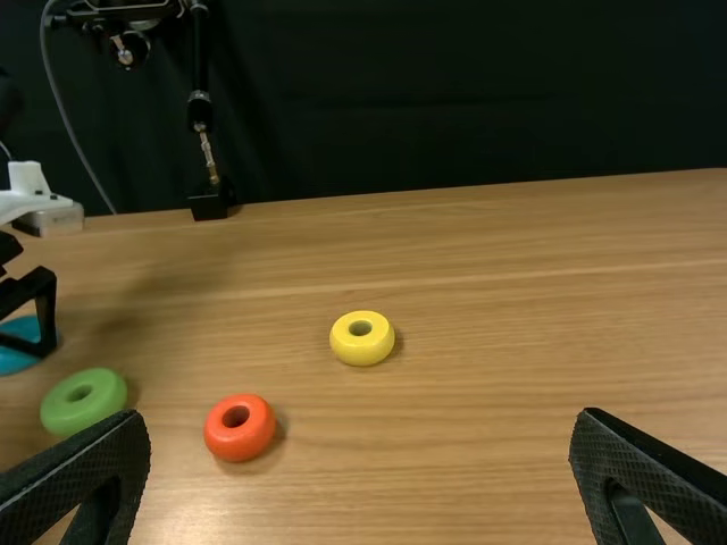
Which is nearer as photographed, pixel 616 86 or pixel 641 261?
pixel 641 261

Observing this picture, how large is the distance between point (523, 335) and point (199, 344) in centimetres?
26.2

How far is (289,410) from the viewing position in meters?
0.30

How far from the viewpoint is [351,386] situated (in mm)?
313

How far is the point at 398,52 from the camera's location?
2.006 ft

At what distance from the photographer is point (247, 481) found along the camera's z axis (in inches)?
10.08

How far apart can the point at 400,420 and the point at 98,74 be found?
0.66m

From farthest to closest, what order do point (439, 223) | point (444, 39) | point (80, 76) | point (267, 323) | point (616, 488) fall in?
1. point (80, 76)
2. point (444, 39)
3. point (439, 223)
4. point (267, 323)
5. point (616, 488)

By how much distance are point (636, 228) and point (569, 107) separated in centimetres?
26.2

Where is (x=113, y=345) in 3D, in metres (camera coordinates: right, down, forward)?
(-0.211, 0.062, 0.380)

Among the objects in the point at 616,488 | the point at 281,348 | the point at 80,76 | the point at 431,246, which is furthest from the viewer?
the point at 80,76

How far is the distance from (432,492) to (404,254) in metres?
0.26

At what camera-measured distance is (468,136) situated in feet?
2.18

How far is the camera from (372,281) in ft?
1.40

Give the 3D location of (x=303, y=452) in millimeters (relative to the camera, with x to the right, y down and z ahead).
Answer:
(-32, 109, 270)

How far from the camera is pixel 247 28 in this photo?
608mm

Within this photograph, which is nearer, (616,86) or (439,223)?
(439,223)

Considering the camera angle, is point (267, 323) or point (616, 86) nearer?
point (267, 323)

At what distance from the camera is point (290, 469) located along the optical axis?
261mm

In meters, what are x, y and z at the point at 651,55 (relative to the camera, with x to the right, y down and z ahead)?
(0.402, -0.300, 0.593)

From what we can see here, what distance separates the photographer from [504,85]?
625 mm

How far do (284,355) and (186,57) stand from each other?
1.623 ft

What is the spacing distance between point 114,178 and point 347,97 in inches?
15.98
